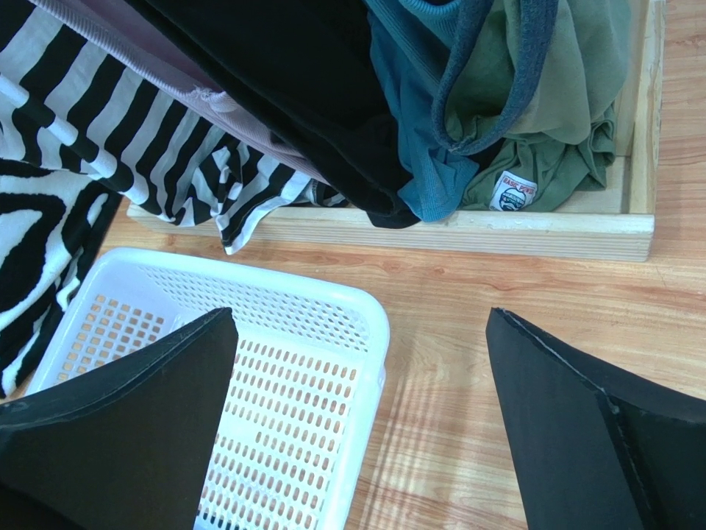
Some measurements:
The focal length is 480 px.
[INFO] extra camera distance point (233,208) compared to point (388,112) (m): 0.076
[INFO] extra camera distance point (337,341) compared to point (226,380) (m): 0.289
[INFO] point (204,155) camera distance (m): 0.484
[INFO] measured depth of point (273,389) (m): 0.463
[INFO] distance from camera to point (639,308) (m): 0.359
